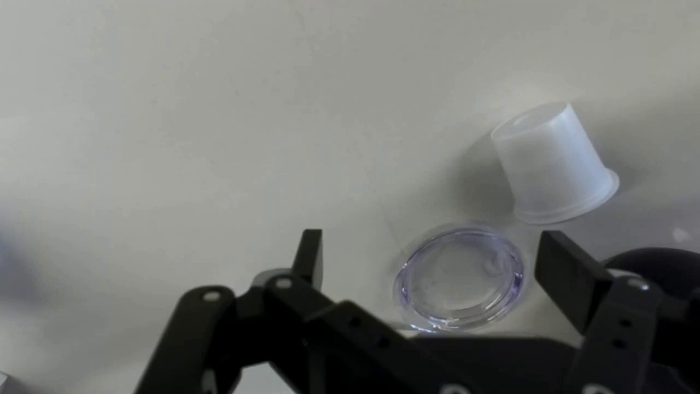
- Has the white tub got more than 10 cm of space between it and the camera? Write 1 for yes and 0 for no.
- 1
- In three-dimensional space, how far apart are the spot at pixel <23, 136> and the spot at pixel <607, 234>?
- About 33.8 cm.
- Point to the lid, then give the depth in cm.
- <460, 277>, 25.8 cm
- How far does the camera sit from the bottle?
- Not in frame.
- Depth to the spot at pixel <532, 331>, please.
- About 28.3 cm.
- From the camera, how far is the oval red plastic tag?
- Oval red plastic tag not visible.
